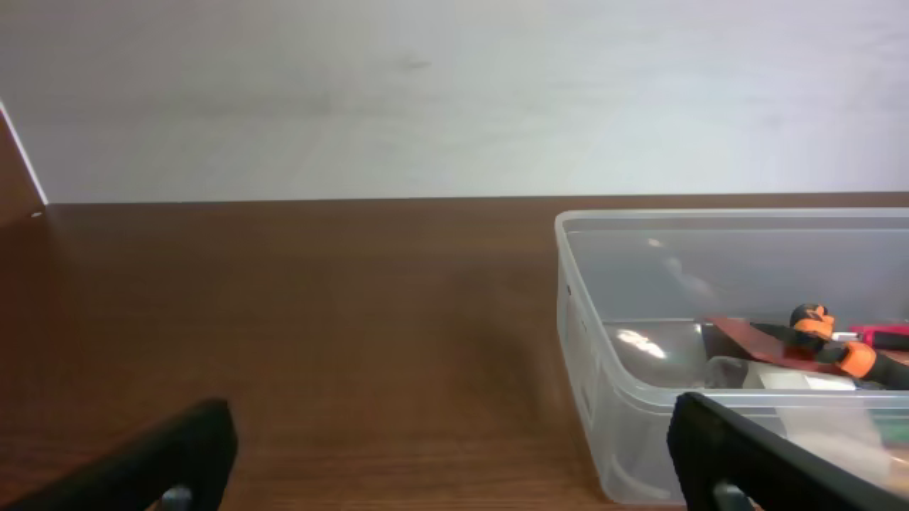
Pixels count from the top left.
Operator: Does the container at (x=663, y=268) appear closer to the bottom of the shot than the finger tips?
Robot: No.
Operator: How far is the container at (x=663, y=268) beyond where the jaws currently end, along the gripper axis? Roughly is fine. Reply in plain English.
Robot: 254 millimeters from the fingertips.
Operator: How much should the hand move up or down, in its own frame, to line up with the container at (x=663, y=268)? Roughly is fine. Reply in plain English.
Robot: The gripper should go 97 millimeters down.
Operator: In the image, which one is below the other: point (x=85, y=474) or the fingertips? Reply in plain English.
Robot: In the image, point (x=85, y=474) is below the fingertips.
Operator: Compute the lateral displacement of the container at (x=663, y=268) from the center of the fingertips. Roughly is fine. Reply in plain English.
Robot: Estimate: 165 millimeters to the right.
